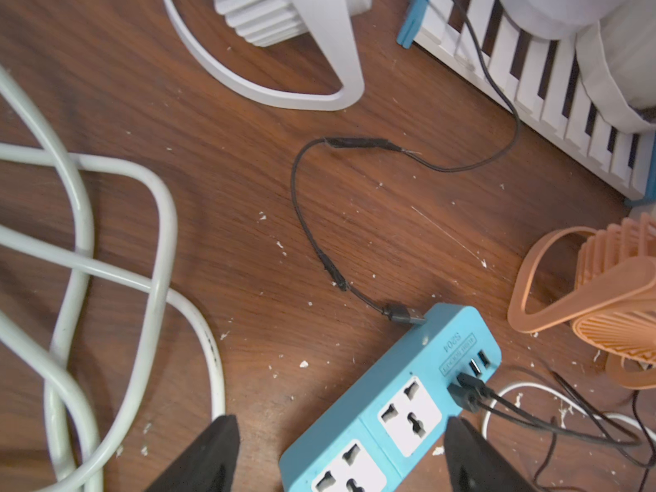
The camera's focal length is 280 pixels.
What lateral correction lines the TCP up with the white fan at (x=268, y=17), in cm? Something like 3.6 cm left.
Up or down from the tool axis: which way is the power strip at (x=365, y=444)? It's down.
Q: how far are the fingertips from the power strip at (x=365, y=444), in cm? Something like 8.8 cm.
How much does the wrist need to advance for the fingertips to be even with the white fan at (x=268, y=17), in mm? 117 mm forward.
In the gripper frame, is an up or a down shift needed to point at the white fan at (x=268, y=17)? The gripper should go up.
